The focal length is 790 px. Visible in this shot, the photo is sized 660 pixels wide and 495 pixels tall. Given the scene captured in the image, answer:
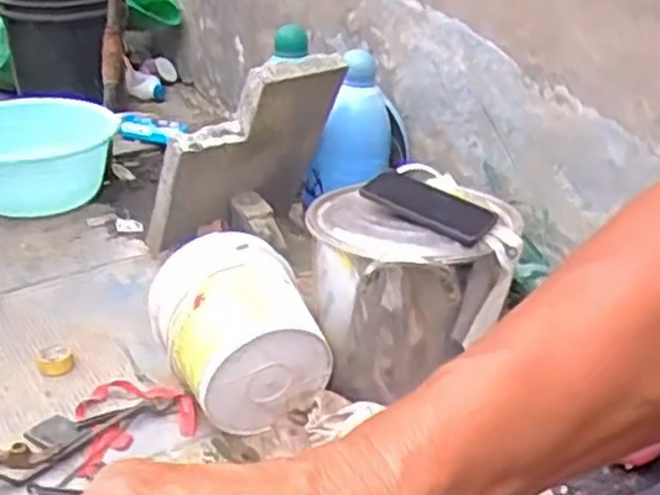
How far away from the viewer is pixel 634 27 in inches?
41.16

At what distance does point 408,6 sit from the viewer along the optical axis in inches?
54.65

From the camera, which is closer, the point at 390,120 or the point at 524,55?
the point at 524,55

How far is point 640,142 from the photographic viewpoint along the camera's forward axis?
1110mm

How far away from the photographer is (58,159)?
1351 mm

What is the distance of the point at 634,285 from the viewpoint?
0.283 meters

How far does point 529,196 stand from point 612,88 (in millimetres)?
251

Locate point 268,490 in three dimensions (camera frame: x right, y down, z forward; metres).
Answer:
(-0.017, 0.067, 0.217)

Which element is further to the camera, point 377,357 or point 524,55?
point 524,55

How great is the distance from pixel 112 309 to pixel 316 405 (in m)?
0.487

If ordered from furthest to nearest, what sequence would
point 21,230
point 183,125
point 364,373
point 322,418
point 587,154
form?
point 183,125 → point 21,230 → point 587,154 → point 364,373 → point 322,418

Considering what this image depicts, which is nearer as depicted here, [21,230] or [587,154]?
[587,154]

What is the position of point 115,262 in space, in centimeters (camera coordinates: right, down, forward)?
(-36.2, 2.6, 132.5)

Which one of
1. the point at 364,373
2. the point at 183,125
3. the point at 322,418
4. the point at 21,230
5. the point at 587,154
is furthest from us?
the point at 183,125

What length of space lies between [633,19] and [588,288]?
868 millimetres

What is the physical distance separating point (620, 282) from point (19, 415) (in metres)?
0.908

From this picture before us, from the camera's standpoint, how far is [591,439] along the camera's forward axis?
0.267 metres

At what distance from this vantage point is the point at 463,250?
936 millimetres

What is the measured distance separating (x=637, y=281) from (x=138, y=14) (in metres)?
1.758

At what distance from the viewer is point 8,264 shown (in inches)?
50.92

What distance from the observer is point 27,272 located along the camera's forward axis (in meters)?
1.290

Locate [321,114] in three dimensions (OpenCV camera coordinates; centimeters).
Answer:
(-1.5, -23.1, 137.1)

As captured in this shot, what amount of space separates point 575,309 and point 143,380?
2.914 ft
